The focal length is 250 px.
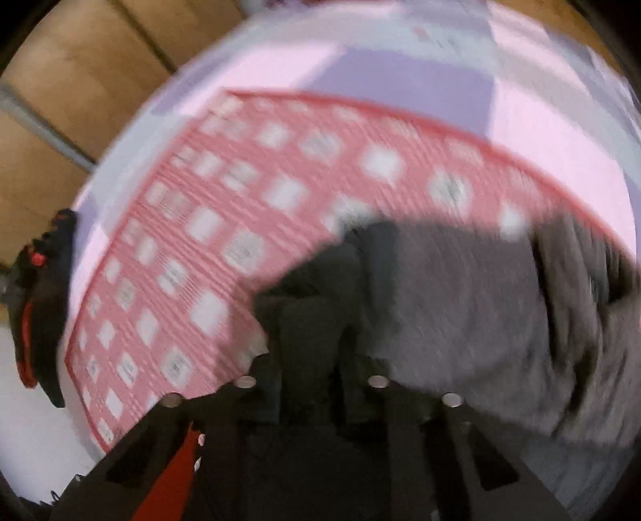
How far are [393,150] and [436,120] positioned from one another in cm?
8.6

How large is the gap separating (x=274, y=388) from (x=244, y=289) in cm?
16.1

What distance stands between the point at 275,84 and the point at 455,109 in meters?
0.30

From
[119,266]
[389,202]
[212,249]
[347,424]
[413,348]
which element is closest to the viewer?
[347,424]

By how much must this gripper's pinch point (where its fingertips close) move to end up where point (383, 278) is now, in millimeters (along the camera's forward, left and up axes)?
(64, -53, 29)

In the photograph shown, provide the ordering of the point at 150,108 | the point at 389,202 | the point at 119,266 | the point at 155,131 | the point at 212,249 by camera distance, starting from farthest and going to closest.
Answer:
1. the point at 150,108
2. the point at 155,131
3. the point at 119,266
4. the point at 212,249
5. the point at 389,202

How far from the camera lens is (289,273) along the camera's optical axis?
216 mm

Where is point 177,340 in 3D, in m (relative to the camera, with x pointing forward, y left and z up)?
(0.225, 0.150, -0.076)

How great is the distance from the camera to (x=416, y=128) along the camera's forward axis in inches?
9.38

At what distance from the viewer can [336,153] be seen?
0.25 m

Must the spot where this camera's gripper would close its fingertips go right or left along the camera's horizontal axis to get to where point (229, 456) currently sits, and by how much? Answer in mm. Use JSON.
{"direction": "left", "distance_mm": 22}

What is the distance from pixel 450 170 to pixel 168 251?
34.0cm

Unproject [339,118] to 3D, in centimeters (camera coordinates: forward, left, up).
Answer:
(26.9, -3.0, 19.4)

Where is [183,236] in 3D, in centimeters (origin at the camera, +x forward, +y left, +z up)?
(26.6, 16.3, 4.1)

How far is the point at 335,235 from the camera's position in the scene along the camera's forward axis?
8.59 inches

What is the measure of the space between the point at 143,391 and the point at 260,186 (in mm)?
289

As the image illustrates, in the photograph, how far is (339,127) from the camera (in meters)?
0.26

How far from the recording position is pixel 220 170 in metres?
0.28

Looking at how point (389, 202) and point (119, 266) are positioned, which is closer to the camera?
point (389, 202)

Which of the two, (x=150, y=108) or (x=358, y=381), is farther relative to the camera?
(x=150, y=108)

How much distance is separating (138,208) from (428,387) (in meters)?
0.46

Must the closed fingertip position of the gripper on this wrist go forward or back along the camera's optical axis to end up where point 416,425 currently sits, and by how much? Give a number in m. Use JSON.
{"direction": "back", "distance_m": 0.075}

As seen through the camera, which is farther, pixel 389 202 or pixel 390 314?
pixel 389 202

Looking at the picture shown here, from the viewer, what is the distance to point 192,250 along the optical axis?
0.26 m

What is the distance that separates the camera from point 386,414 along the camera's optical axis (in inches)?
2.39

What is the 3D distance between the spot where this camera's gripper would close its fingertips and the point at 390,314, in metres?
0.08

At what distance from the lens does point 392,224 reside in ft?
0.68
